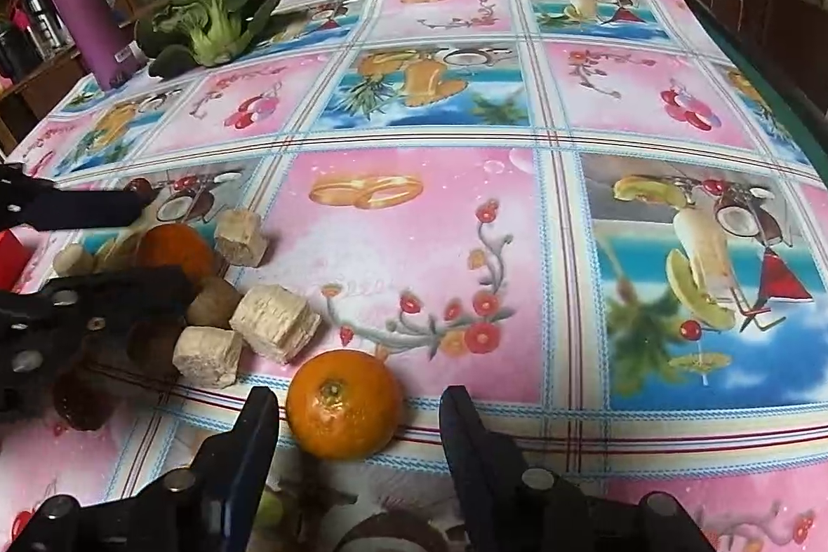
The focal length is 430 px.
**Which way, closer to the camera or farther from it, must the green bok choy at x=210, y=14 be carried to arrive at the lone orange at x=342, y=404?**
closer

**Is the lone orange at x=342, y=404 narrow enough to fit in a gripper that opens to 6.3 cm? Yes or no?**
Yes

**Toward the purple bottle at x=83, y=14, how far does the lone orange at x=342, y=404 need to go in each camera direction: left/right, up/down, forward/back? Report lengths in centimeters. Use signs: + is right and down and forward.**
[-32.3, -35.3, 25.4]

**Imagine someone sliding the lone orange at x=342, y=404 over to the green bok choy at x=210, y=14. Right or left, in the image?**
left

